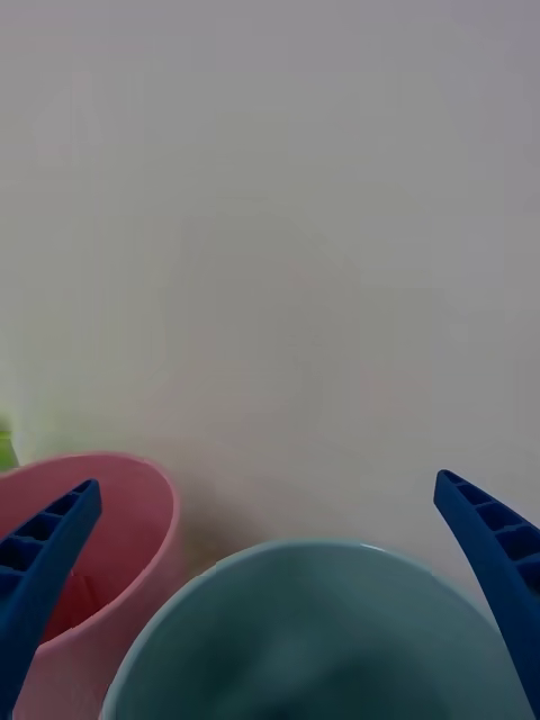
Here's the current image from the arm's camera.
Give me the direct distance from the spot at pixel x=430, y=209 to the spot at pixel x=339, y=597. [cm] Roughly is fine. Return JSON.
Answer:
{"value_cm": 20}
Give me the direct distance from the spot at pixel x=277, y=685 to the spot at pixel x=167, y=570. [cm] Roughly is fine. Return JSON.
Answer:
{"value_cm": 9}
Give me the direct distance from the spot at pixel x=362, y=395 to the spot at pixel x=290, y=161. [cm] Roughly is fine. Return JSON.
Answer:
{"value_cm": 14}
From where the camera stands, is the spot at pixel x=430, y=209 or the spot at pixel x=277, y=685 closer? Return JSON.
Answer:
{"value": "spot at pixel x=430, y=209"}
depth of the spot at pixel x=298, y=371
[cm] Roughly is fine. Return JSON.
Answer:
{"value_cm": 28}
